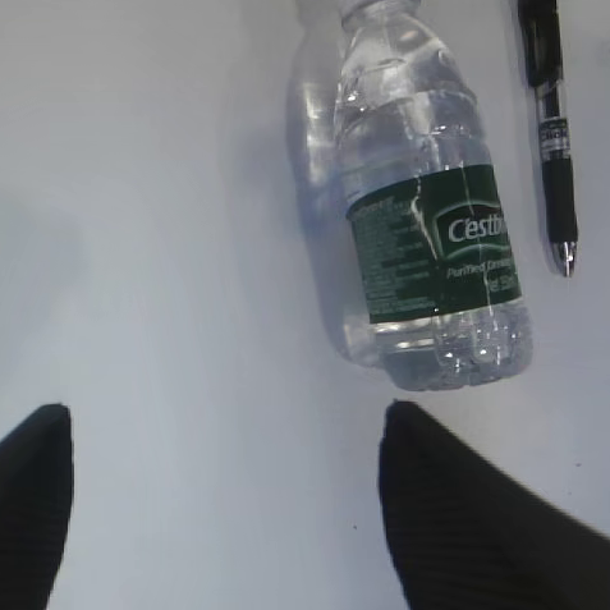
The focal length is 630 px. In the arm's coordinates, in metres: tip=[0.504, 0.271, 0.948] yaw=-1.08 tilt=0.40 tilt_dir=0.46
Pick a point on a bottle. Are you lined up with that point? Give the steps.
Bottle: at (441, 284)
Where the gripper would land: (215, 361)
Error right in the picture ≈ 0.085 m
Error up in the picture ≈ 0.035 m
Picture right, in the arm's axes = (cos(yaw), sin(yaw)) = (cos(-1.08), sin(-1.08)) = (0.471, -0.882)
Picture up, in the arm's axes = (-sin(yaw), cos(yaw)) = (0.882, 0.471)
Move = error right × picture right + error up × picture up = 0.085 × (0.471, -0.882) + 0.035 × (0.882, 0.471) = (0.071, -0.058) m
New position = tip + move = (0.504, 0.271) + (0.071, -0.058) = (0.575, 0.213) m
Length of the move = √(0.071² + (-0.058)²) = 0.092 m
Lined up (within 0.02 m)? 0.092 ≥ 0.02, so no
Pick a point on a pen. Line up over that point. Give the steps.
Pen: at (555, 152)
Where the gripper would land: (215, 361)
Error right in the picture ≈ 0.154 m
Error up in the picture ≈ 0.098 m
Picture right, in the arm's axes = (cos(yaw), sin(yaw)) = (cos(-1.08), sin(-1.08)) = (0.471, -0.882)
Picture up, in the arm's axes = (-sin(yaw), cos(yaw)) = (0.882, 0.471)
Move = error right × picture right + error up × picture up = 0.154 × (0.471, -0.882) + 0.098 × (0.882, 0.471) = (0.159, -0.090) m
New position = tip + move = (0.504, 0.271) + (0.159, -0.090) = (0.663, 0.181) m
Length of the move = √(0.159² + (-0.090)²) = 0.183 m
Lined up before the move (within 0.02 m)? 0.183 ≥ 0.02, so no
